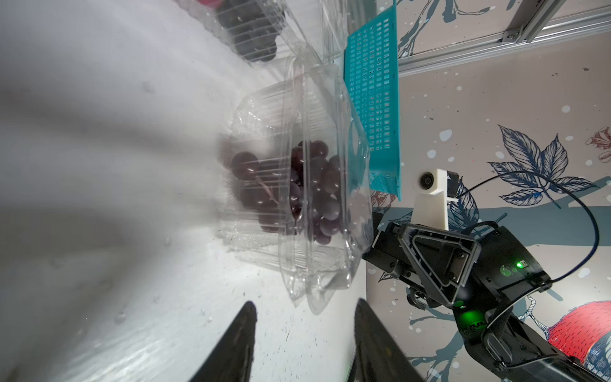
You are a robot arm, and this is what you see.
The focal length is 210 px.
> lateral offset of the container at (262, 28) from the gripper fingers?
From here, 2.7 centimetres left.
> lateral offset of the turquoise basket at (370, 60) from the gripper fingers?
From here, 12.9 centimetres right.
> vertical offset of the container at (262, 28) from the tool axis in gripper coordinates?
In gripper coordinates, the vertical correction needed to align with the container at (262, 28) is 11.1 centimetres up.
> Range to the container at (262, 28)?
The camera is 13.9 centimetres from the container at (262, 28).
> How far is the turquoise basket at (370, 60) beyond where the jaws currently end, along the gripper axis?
About 41.6 centimetres, forward only.
